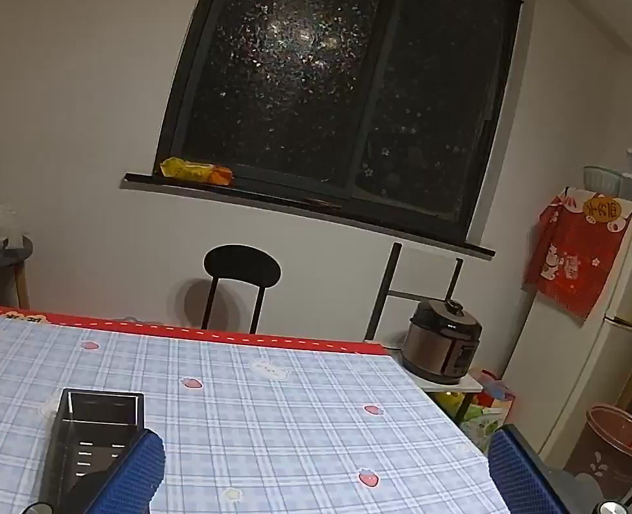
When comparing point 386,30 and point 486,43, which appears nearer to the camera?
point 386,30

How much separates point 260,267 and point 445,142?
1059 mm

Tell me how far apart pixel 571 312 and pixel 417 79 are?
1.222 metres

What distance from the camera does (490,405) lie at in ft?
5.444

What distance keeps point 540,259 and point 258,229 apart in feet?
4.412

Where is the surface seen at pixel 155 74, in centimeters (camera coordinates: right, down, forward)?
(-53.4, -63.2, 117.6)

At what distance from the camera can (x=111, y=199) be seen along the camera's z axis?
1227mm

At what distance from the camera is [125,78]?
3.762 feet

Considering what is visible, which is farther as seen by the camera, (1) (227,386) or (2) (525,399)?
(2) (525,399)

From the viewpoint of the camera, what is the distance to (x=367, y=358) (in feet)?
2.426

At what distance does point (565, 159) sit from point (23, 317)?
2.236m

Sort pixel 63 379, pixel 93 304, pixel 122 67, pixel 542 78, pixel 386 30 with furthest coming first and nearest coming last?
pixel 542 78 → pixel 386 30 → pixel 93 304 → pixel 122 67 → pixel 63 379

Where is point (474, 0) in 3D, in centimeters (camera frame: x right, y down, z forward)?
(74.8, -128.9, 155.2)

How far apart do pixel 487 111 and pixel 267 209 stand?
1179 mm

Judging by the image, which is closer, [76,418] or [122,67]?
[76,418]

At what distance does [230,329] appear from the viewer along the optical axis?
142.9 cm

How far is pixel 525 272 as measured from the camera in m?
1.874

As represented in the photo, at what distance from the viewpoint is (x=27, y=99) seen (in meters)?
1.032

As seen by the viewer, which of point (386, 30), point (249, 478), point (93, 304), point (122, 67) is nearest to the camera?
point (249, 478)

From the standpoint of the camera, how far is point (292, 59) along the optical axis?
1.410 m

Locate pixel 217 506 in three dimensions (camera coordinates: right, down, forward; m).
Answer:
(-0.096, 0.233, 0.318)

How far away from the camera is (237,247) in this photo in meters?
1.234

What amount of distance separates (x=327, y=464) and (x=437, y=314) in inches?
41.45
